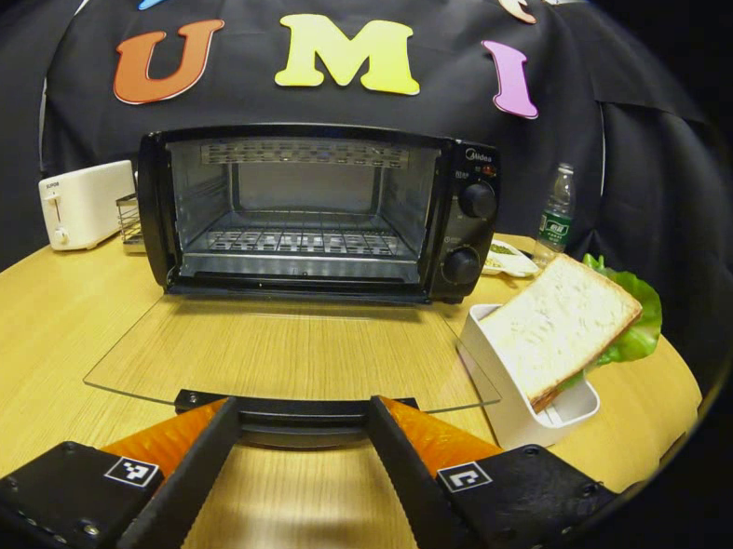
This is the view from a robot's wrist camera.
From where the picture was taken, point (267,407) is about 13.7 centimeters away.
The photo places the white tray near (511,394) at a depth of 16.1 centimeters.
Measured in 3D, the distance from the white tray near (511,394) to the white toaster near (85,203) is 59.1 centimeters.
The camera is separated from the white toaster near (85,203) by 29.8 centimeters.
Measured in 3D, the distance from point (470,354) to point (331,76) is 66.1 centimeters.
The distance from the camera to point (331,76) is 52.3 centimeters.
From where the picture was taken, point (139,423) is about 12.2 centimeters away.
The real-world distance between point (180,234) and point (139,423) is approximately 19.7 centimeters.
